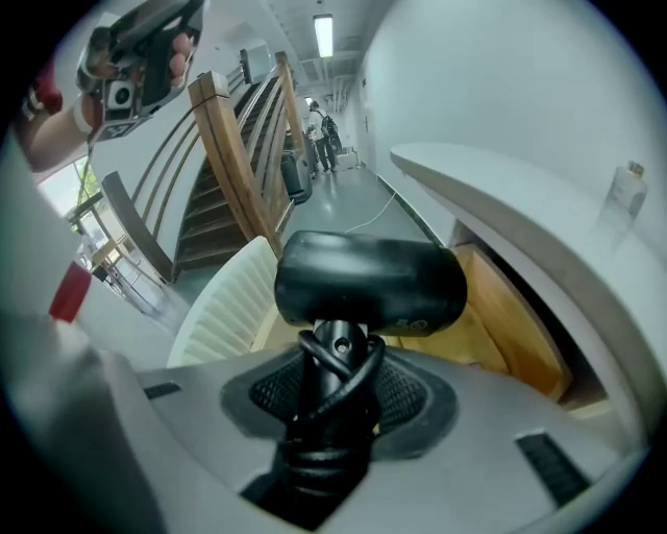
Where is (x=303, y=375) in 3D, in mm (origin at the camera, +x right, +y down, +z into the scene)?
(-21, 71, 87)

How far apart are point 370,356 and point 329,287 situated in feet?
0.158

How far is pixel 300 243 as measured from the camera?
0.318 feet

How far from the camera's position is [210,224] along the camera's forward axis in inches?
52.26

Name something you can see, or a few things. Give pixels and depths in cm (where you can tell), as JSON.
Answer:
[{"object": "open wooden drawer", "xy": [505, 329]}, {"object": "black hair dryer", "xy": [371, 281], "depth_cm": 8.7}]

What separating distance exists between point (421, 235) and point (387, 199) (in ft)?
2.417

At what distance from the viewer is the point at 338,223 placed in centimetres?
149.7

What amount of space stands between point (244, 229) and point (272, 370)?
40.65 inches

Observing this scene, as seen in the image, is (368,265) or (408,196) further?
(408,196)

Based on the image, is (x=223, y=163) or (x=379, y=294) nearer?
(x=379, y=294)

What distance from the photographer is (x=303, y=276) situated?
0.088 meters

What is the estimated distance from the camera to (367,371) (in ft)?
0.254

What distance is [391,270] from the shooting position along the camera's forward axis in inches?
3.47

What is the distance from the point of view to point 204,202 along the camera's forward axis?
4.667 feet

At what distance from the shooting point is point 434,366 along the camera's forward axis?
6.3cm

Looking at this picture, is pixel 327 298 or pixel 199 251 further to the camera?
pixel 199 251

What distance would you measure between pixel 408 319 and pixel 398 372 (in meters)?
0.033

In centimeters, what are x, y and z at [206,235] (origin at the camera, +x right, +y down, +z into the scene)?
(-128.2, -28.6, 126.9)
